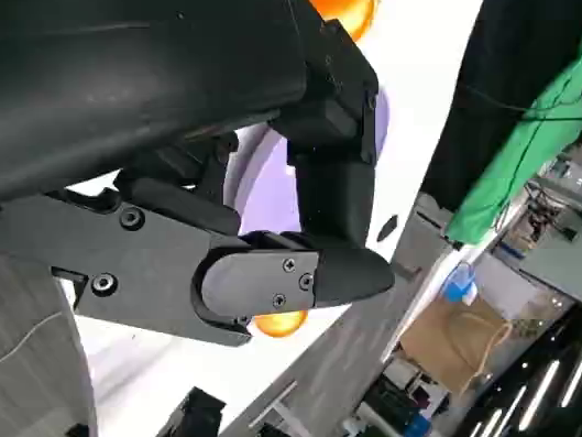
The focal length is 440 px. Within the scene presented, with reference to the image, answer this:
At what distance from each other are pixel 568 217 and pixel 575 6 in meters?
0.831

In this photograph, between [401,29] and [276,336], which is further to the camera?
[276,336]

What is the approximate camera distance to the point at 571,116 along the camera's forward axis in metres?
0.903

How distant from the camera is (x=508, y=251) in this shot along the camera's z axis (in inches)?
234.48

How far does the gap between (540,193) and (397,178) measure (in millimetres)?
955

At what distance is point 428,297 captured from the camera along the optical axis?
4.106 ft

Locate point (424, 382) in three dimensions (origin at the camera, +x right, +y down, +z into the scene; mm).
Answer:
(1627, 2016, 5220)

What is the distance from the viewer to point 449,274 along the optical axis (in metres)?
1.274

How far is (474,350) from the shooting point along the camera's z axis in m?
1.227

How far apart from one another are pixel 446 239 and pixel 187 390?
2.312ft

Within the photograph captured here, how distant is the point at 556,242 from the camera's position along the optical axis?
1213 mm

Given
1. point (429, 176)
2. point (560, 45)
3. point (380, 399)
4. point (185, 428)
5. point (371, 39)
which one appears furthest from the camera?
point (380, 399)

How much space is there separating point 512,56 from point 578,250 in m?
0.744

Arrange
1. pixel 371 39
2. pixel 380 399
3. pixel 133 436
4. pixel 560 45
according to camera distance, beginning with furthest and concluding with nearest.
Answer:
pixel 380 399 → pixel 560 45 → pixel 133 436 → pixel 371 39

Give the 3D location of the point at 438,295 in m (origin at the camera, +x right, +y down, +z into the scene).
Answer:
(0.466, 0.245, 1.349)

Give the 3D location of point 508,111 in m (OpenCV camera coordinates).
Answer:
(0.385, -0.189, 0.742)

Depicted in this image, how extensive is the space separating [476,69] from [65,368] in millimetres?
1474

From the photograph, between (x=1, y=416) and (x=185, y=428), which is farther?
(x=1, y=416)

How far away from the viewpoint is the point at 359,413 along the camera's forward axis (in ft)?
17.193

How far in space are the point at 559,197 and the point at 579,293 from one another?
329mm

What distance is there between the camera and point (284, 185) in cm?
37.9

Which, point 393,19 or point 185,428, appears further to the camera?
point 393,19

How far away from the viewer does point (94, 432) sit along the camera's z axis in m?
0.395
